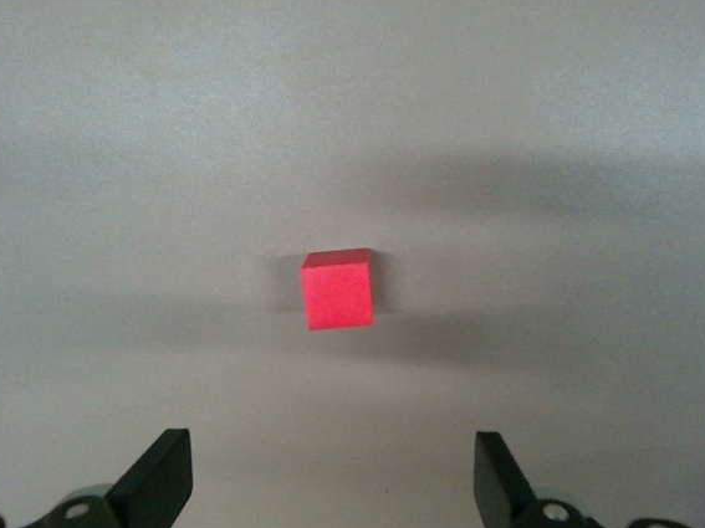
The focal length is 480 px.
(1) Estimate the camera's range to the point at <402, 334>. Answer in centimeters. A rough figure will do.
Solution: 28 cm
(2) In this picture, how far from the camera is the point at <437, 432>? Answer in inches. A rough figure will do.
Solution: 12 in
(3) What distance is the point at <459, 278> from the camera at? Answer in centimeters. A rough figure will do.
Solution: 27 cm
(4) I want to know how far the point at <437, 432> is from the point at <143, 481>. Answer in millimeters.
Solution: 209 mm
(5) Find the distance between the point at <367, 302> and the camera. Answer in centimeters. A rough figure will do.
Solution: 24 cm
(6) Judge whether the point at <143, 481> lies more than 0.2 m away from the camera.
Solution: No
